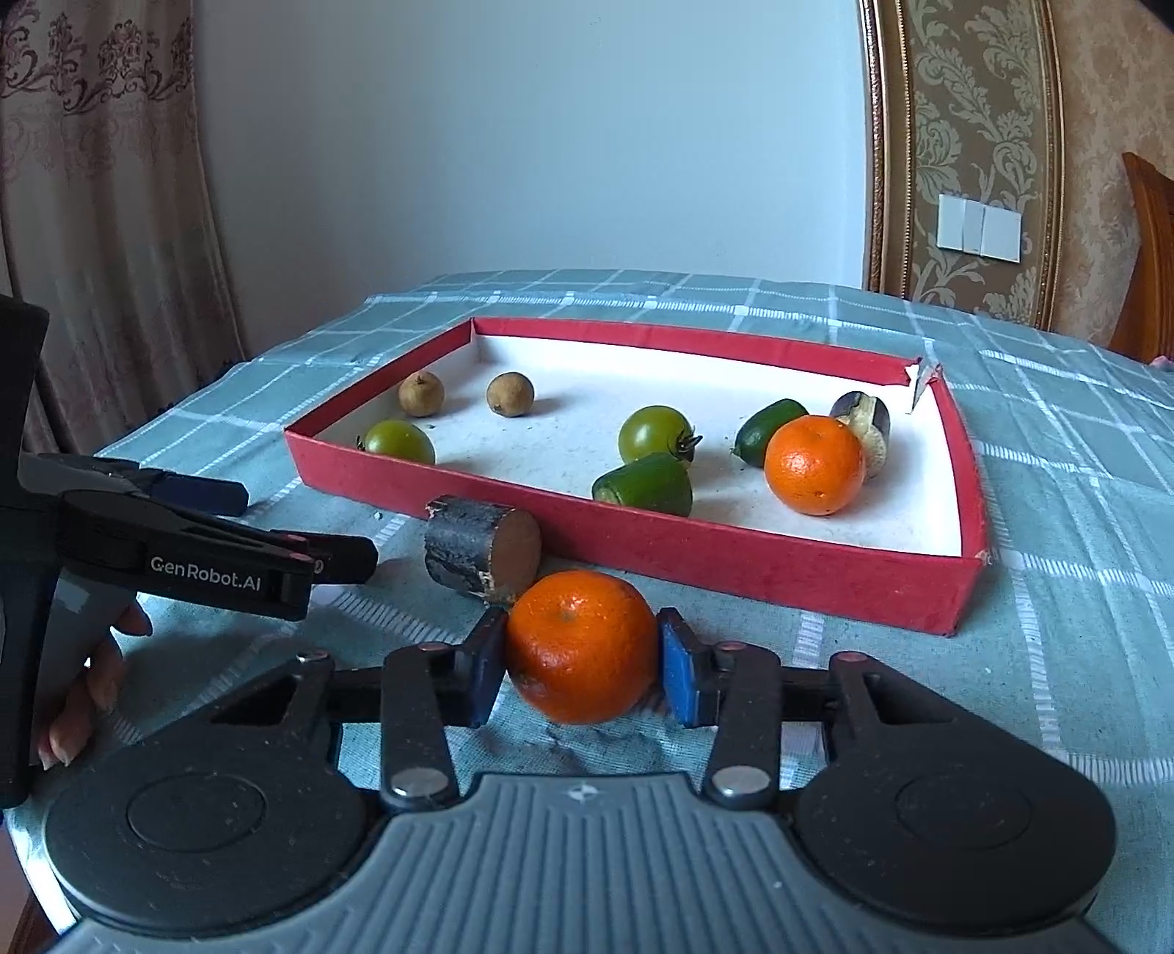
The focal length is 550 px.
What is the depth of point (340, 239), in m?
0.902
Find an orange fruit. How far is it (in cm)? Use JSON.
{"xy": [580, 634], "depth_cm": 12.0}
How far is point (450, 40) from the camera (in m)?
0.682
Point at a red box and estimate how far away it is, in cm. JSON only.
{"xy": [899, 588], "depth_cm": 15.5}
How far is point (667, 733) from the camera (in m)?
0.144
